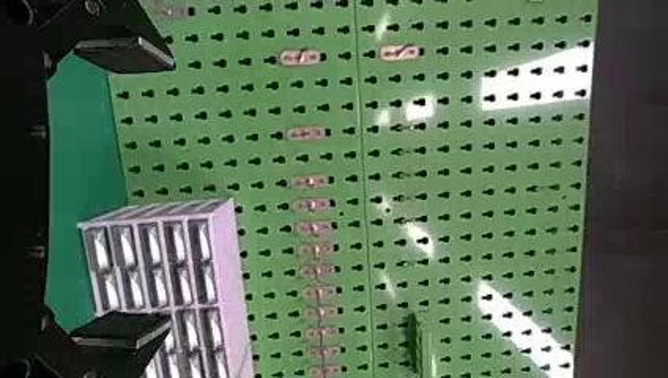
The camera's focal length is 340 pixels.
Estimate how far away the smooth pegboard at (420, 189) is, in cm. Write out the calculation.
True span ≈ 98.4 cm
Endpoints: (128, 189), (582, 189)
Span in the image = 582 - 128 = 454 px
Distance = focal length · true span / span in the image = 340 · 98.4 / 454 = 73.7 cm
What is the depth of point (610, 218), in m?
0.841
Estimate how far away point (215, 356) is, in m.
0.596
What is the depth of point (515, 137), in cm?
72.0
